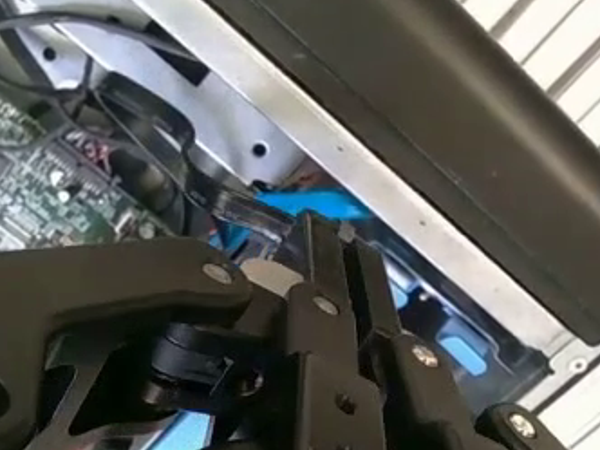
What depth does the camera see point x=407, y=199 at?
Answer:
approximately 18.1 centimetres
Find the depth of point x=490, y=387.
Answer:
approximately 21.6 centimetres
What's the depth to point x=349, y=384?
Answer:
approximately 9.8 centimetres
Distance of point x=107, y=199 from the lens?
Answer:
approximately 34.0 centimetres
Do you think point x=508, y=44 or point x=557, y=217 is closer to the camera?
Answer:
point x=557, y=217
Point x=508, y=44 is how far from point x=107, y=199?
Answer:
approximately 19.6 centimetres
